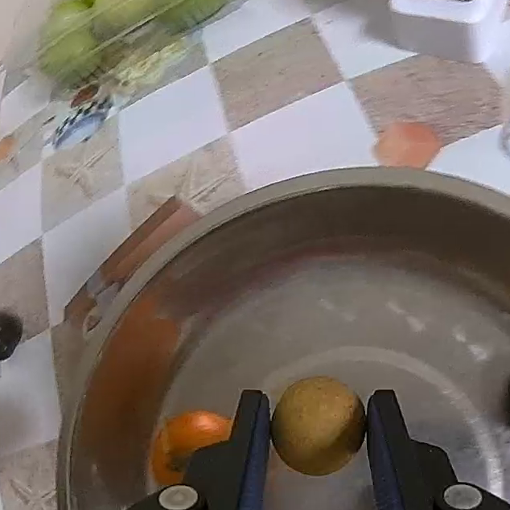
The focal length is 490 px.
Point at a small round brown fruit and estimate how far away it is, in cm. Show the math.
Location: (316, 431)
Endpoints: (318, 376), (318, 475)
Span in pixels = 475 - 376 = 99 px
Actual span: about 2.5 cm
Depth = focal length * actual span / span in pixels = 490 * 2.5 / 99 = 12.4 cm
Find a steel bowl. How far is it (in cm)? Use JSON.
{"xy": [424, 286], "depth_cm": 18.7}
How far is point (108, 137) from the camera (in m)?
0.278
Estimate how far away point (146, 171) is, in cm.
25.7
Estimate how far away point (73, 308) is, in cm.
24.4
